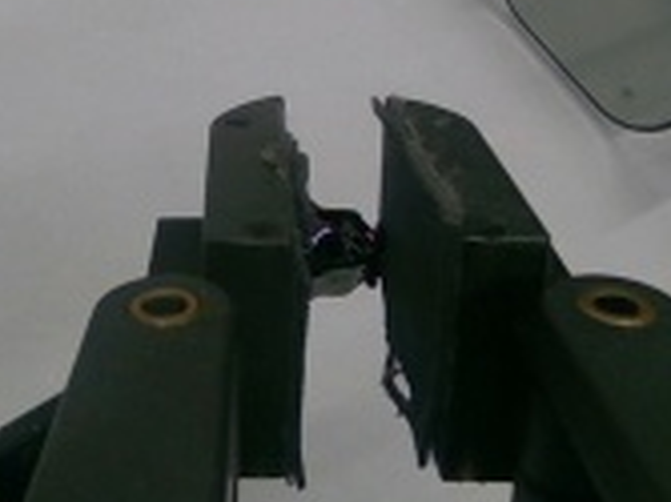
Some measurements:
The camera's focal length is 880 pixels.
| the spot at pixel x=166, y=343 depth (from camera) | 6.7cm. |
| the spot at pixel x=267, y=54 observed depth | 19.4cm. |
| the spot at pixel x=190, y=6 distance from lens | 19.4cm. |
